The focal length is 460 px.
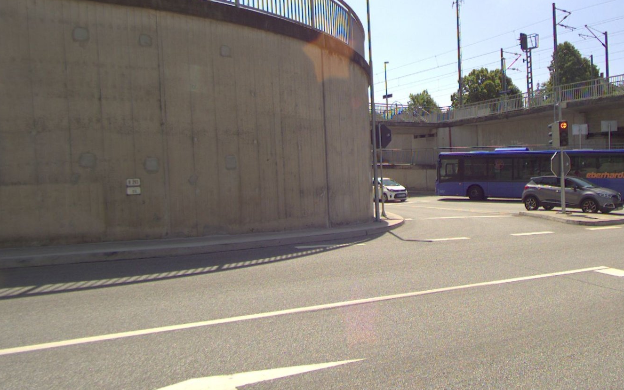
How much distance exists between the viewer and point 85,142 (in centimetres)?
863

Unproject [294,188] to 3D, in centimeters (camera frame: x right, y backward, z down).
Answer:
(-39, -1129, -16)

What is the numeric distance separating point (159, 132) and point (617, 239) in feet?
32.6

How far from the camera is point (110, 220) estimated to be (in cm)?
884

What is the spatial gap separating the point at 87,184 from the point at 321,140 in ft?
18.2

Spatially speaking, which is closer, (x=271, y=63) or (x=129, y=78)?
(x=129, y=78)

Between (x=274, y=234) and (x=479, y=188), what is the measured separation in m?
21.8

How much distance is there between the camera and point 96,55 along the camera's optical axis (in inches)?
340

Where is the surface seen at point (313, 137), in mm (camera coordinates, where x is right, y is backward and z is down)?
(45, -11819, -1415)

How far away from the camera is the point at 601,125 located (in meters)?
27.5

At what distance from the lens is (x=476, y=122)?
3723 centimetres

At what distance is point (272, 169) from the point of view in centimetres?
1075

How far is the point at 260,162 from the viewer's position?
1052 centimetres

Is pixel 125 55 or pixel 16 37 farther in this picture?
pixel 125 55

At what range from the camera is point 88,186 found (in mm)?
8676

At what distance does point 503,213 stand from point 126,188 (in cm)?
1305

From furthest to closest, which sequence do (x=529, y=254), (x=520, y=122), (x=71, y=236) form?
(x=520, y=122), (x=71, y=236), (x=529, y=254)

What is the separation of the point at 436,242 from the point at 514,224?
456cm

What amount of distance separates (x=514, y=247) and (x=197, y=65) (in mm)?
7186

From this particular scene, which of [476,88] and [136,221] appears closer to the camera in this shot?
[136,221]

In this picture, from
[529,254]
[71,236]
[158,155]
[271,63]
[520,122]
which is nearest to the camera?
[529,254]

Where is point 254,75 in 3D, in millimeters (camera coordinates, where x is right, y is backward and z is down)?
(-1259, -10365, -2561)

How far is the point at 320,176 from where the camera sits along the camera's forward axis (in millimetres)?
12044
